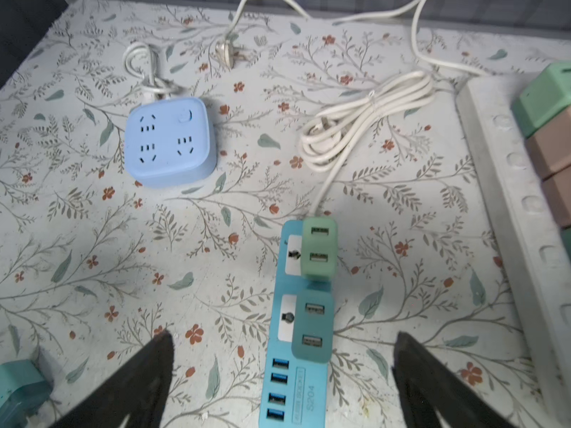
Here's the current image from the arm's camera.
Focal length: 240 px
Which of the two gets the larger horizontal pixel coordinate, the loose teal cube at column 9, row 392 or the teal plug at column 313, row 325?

The teal plug

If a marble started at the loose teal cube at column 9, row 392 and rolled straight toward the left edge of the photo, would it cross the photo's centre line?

No

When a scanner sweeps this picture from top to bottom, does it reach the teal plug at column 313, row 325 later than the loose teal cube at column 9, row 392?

No

